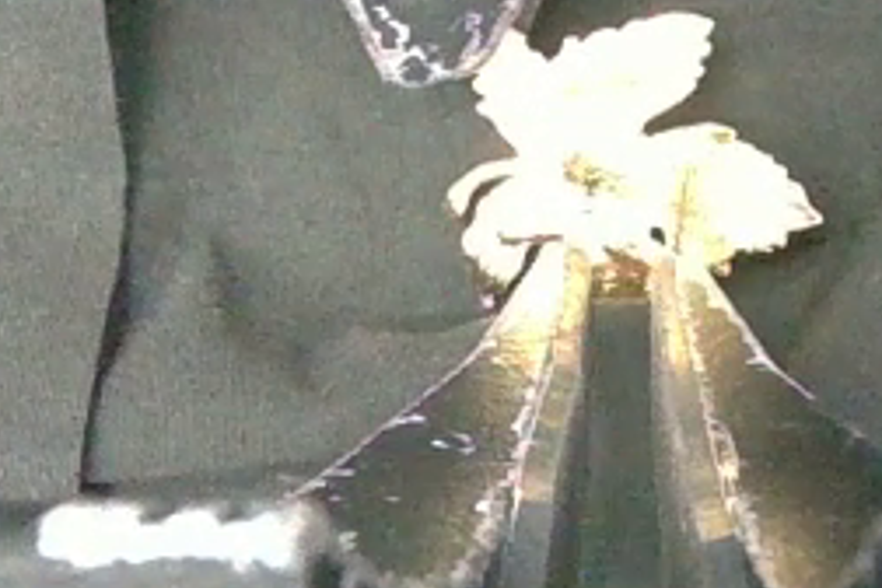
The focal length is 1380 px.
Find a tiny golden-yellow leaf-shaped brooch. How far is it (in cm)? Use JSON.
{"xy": [600, 183], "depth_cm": 16.5}
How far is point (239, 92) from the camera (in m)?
0.166
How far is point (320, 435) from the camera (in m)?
0.166
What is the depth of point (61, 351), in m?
0.155
